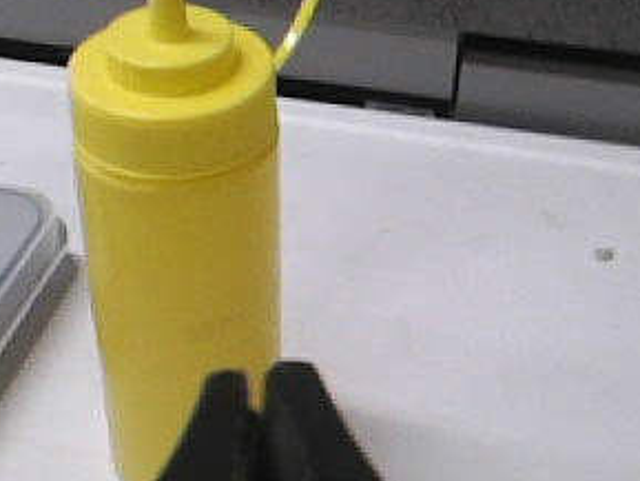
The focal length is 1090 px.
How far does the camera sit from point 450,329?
0.47 metres

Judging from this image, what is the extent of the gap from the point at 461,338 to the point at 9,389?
0.606ft

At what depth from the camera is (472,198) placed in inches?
21.11

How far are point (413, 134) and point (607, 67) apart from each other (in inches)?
4.11

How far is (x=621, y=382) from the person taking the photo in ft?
1.46

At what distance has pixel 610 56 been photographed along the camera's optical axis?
570mm

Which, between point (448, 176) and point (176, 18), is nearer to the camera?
point (176, 18)

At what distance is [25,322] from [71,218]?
0.07m

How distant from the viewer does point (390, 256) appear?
0.50 meters

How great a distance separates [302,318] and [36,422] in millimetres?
118

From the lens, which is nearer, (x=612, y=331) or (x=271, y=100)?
(x=271, y=100)

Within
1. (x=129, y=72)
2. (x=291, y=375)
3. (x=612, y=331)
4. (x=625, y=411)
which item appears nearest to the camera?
(x=291, y=375)

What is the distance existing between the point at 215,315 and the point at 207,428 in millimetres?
249

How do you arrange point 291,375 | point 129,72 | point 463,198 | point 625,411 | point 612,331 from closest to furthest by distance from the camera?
point 291,375 < point 129,72 < point 625,411 < point 612,331 < point 463,198

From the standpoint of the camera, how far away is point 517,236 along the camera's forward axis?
20.24 inches

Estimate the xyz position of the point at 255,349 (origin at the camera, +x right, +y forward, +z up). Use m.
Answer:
(-0.022, 0.367, -0.036)

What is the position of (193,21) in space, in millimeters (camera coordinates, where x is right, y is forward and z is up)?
(-37, 315, 64)

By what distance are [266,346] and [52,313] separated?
134 millimetres

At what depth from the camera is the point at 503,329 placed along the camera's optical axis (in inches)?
18.34

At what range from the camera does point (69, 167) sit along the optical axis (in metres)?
0.55

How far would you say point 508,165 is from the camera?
0.56m

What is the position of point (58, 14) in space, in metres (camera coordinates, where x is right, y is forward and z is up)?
(-0.150, 0.612, 0.130)
